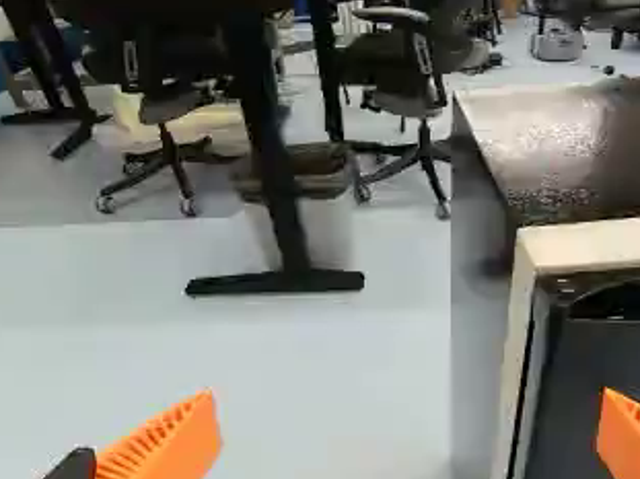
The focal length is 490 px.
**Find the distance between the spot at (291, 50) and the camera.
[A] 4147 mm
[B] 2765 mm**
A

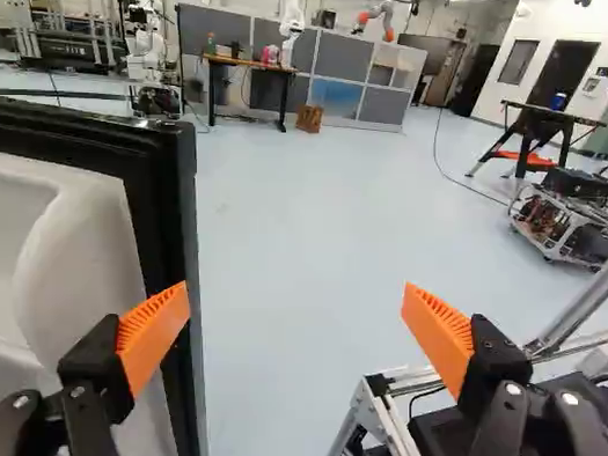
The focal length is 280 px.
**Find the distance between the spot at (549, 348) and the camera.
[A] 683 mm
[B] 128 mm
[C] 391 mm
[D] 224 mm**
C

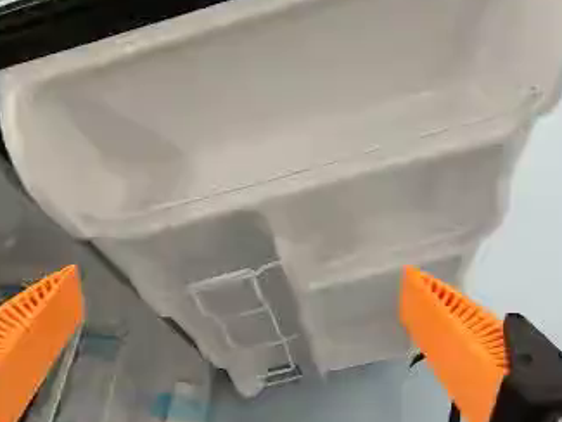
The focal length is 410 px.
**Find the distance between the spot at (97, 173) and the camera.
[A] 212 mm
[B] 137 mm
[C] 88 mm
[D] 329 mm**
D

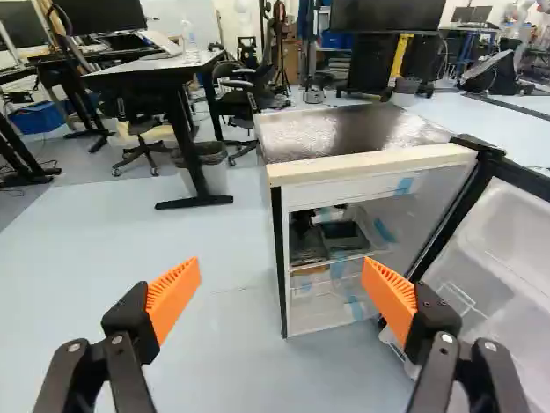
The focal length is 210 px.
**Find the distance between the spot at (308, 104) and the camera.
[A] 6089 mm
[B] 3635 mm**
B

